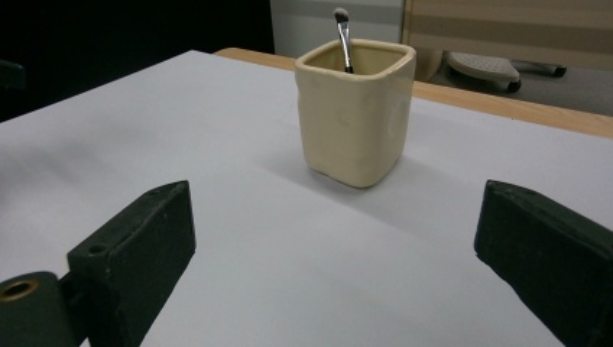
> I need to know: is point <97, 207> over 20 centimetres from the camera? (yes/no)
Yes
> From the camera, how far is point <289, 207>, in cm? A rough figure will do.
About 27 centimetres
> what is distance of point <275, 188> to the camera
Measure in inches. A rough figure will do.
About 12 inches
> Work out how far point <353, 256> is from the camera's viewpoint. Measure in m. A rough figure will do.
About 0.23 metres
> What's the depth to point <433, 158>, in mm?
About 311 millimetres
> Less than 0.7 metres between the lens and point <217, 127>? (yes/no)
Yes
